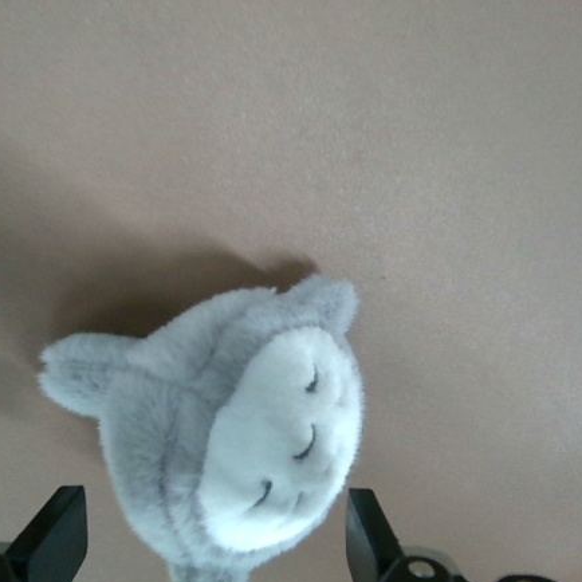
Relative to the gripper, where exactly is the plush toy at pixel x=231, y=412: left/right, above/below, ahead/behind? (Unit: meters)
Answer: I'd say 0.005 metres to the right, 0.038 metres up and 0.006 metres back.
